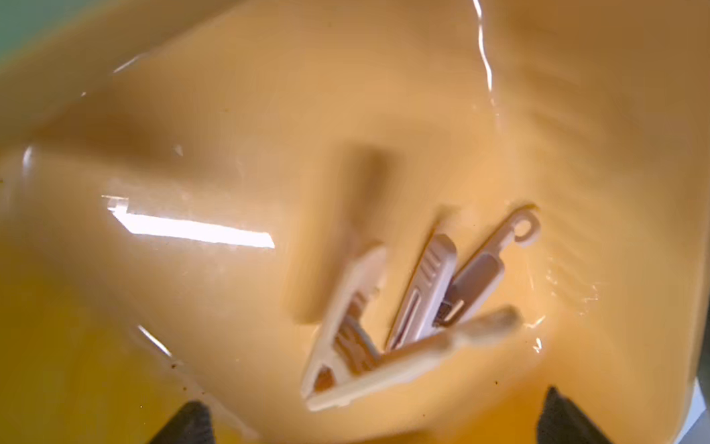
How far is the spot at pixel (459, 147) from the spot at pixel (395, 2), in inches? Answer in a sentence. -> The distance of the spot at pixel (459, 147) from the spot at pixel (395, 2) is about 2.0 in.
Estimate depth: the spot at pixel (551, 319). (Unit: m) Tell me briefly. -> The depth of the spot at pixel (551, 319) is 0.211 m.
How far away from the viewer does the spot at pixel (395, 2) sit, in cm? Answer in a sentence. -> Measured from the camera, the spot at pixel (395, 2) is 11.4 cm away.
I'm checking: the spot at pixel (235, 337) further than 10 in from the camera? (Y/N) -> N
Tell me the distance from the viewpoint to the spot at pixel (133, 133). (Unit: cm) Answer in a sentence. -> The spot at pixel (133, 133) is at a depth of 11.1 cm.
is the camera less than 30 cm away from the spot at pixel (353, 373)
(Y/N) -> Y
